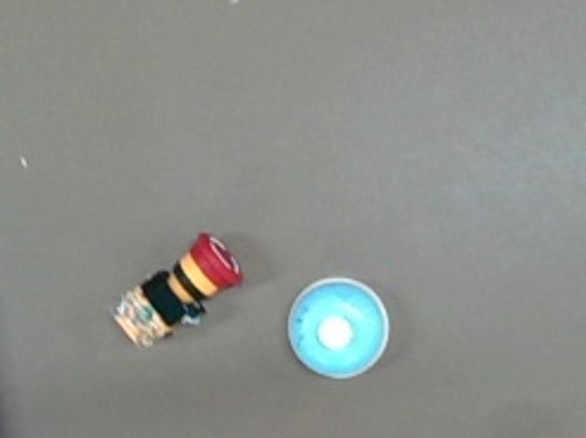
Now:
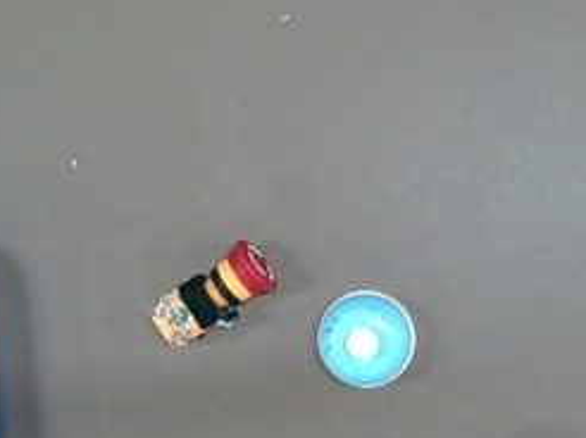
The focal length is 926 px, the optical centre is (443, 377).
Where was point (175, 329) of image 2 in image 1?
[140, 329]
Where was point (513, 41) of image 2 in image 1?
[471, 13]
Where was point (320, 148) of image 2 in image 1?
[279, 134]
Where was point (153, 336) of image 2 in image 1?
[118, 337]
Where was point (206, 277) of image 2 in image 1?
[169, 273]
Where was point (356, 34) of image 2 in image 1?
[309, 14]
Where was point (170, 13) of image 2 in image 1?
[114, 0]
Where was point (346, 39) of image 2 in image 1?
[299, 19]
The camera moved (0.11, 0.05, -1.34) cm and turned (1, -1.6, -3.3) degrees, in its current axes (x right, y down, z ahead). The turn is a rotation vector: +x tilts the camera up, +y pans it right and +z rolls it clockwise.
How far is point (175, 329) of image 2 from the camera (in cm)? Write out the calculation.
In image 1: (140, 329)
Lens distortion: small
With the camera's turn undone = (140, 329) rotated by (-1, 1.6, 3.3) degrees = (171, 329)
Disparity in x = 171 - 175 = -4 px, too small to triangulate
Depth by eye ≈ 58.6 cm
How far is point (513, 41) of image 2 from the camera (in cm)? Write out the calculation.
In image 1: (471, 13)
Lens distortion: small
With the camera's turn undone = (471, 13) rotated by (-1, 1.6, 3.3) degrees = (517, 34)
Disparity in y = 34 - 41 = -7 px, too small to triangulate
Depth by eye ≈ 58.8 cm
